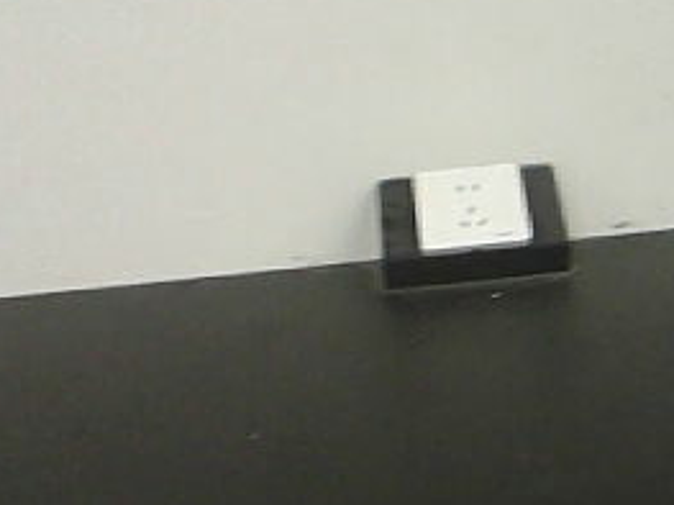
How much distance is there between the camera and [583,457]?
65.6 cm

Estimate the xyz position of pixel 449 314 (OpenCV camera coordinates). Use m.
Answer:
(0.081, 0.044, 0.897)

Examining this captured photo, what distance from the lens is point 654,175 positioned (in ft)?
3.369

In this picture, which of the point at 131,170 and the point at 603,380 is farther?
the point at 131,170

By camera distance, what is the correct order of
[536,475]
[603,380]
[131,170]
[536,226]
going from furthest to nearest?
[131,170] > [536,226] > [603,380] > [536,475]

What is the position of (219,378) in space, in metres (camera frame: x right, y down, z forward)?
(-0.076, 0.082, 0.829)

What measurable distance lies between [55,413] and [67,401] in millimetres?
19

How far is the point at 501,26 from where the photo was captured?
0.996 m

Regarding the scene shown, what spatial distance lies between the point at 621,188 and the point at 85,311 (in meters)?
0.438

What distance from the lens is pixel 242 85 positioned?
1.012 metres

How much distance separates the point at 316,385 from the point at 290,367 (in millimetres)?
40

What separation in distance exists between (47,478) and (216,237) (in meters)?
0.367

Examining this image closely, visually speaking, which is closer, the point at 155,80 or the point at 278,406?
the point at 278,406

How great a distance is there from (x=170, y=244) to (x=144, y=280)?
0.122ft

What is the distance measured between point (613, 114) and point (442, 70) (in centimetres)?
14.2

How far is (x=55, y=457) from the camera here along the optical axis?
734mm

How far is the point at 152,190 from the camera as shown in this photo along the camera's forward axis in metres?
1.036

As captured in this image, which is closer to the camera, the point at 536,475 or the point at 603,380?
the point at 536,475

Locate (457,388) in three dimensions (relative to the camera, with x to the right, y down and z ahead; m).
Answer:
(0.074, 0.083, 0.765)

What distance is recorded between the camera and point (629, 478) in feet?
2.066

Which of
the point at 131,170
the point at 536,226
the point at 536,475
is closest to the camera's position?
the point at 536,475

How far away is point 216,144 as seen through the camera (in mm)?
1026

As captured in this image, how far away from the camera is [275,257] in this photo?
1049mm
